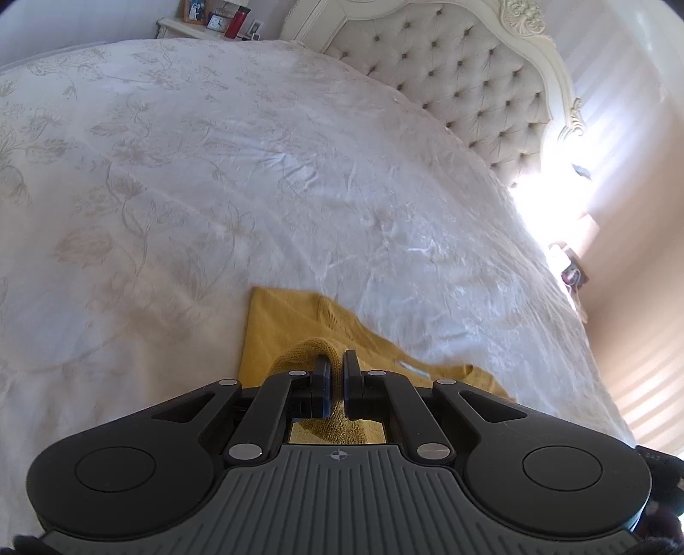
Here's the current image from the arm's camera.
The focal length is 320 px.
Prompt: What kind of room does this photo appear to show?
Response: It appears to be a bedroom.

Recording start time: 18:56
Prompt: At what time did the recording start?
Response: 18:56

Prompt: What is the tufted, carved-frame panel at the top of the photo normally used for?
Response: It is a headboard, used to finish the head of a bed and give support when sitting up.

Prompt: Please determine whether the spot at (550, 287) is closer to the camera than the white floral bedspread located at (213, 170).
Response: nope

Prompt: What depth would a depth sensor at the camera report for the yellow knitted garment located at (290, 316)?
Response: 0.328 m

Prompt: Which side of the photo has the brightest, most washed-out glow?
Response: The right side has the brightest glow, beside the headboard.

